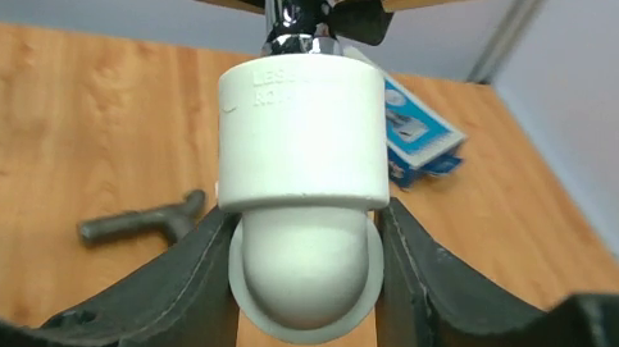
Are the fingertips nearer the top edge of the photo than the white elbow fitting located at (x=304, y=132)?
No
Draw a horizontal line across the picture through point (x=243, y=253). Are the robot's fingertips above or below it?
Above
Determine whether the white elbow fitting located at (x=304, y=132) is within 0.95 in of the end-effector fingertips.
No
